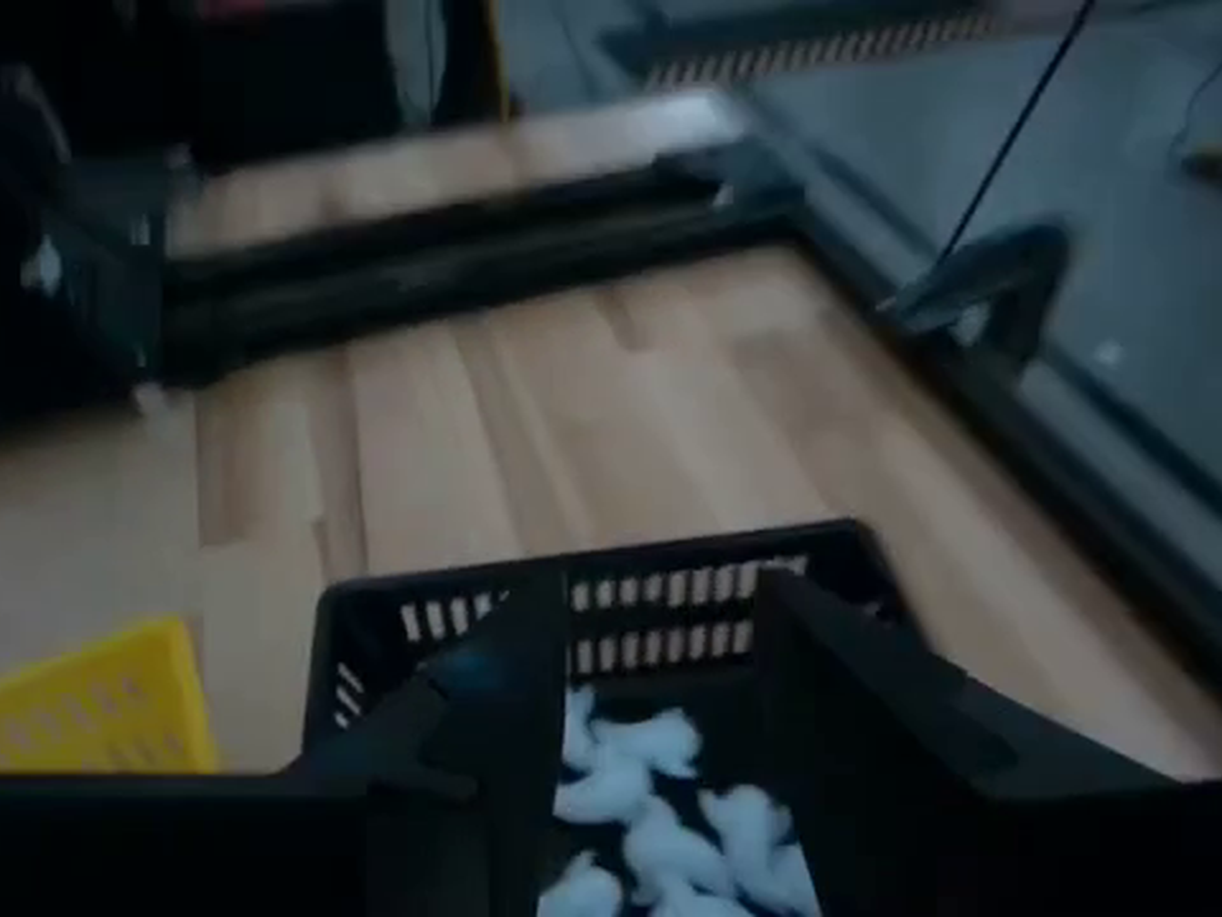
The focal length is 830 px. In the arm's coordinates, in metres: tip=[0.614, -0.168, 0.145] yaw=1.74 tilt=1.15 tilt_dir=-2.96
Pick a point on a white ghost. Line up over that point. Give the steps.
White ghost: pixel (658, 739)
Where the gripper would land: below the picture
Offset right in the picture ≈ 0.009 m
Offset up in the picture ≈ 0.049 m
Picture right, in the arm's axes = (cos(yaw), sin(yaw)) = (cos(1.74), sin(1.74)) = (-0.168, 0.986)
Picture up, in the arm's axes = (-sin(yaw), cos(yaw)) = (-0.986, -0.168)
Move = offset right × picture right + offset up × picture up = 0.009 × (-0.168, 0.986) + 0.049 × (-0.986, -0.168) = (-0.050, 0.001) m
Target = tip + move = (0.614, -0.168) + (-0.050, 0.001) = (0.564, -0.167) m
Length of the move = √((-0.050)² + 0.001²) = 0.050 m
Lined up already (within 0.02 m)? 0.050 ≥ 0.02, so no
